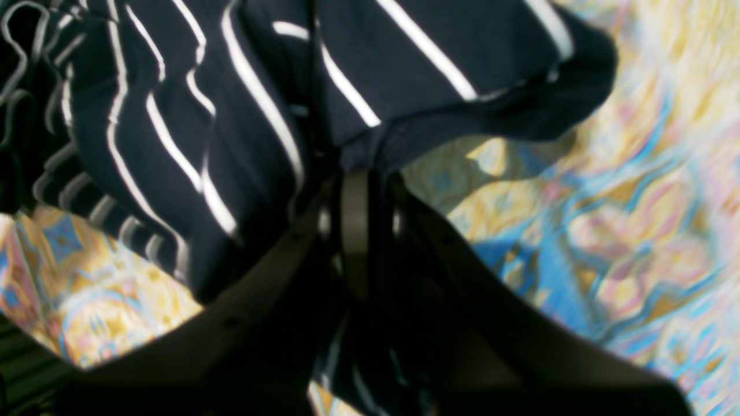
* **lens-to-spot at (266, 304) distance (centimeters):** 6.2
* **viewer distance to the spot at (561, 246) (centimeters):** 19.5
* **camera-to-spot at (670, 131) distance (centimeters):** 18.4
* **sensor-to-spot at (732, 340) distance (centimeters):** 18.7
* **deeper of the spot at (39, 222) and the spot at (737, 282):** spot at (39, 222)
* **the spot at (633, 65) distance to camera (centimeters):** 18.4
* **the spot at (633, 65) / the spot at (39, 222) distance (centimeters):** 41.8
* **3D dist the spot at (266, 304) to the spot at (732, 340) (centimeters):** 27.7
